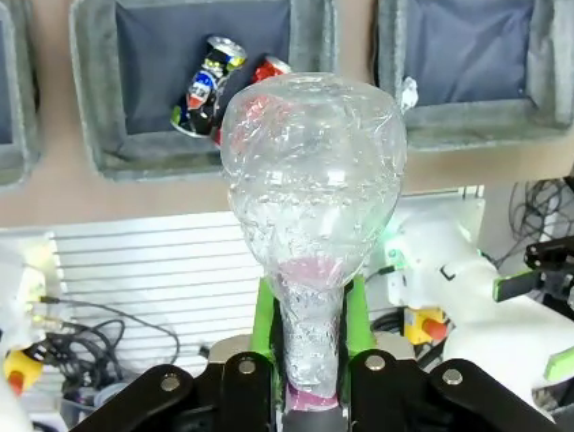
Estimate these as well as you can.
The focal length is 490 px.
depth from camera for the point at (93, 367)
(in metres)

about 0.924 m

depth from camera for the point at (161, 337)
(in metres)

about 0.945 m

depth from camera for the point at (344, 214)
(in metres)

about 0.117 m

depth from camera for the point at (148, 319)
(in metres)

about 0.918 m

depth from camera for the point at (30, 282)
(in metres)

about 0.780 m

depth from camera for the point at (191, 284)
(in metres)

about 0.900 m

